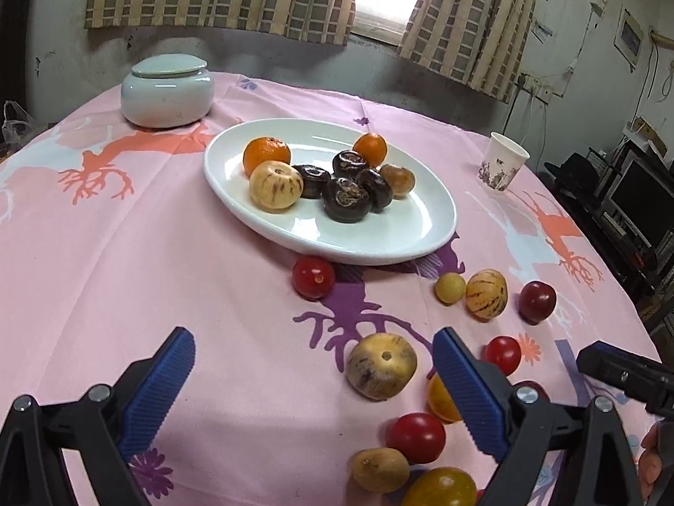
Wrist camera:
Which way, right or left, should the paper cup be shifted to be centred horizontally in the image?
left

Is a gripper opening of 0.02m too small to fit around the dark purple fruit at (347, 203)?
yes

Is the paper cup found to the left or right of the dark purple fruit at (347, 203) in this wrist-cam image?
right

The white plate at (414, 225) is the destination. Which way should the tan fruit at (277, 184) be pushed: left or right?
right

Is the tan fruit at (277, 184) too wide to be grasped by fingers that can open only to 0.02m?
yes

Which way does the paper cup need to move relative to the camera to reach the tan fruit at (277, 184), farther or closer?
closer

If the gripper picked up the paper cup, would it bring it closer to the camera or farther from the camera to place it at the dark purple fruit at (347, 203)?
closer

